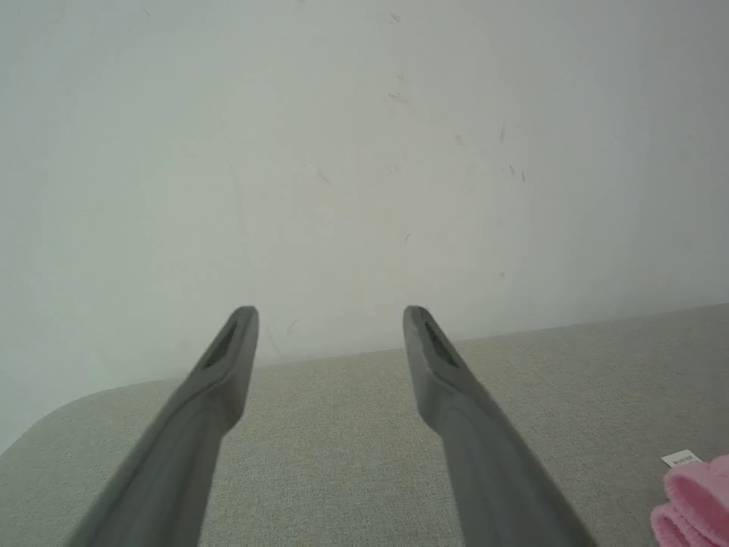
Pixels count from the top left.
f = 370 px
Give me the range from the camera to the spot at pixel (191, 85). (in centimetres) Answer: About 48.7 cm.
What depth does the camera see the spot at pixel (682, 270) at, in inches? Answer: About 26.5 in.
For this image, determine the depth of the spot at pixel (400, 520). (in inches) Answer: About 10.1 in.
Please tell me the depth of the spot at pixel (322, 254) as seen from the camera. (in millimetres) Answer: About 586 mm.
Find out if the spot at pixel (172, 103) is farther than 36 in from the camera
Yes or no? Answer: No.
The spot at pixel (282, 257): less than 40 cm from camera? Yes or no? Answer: No.
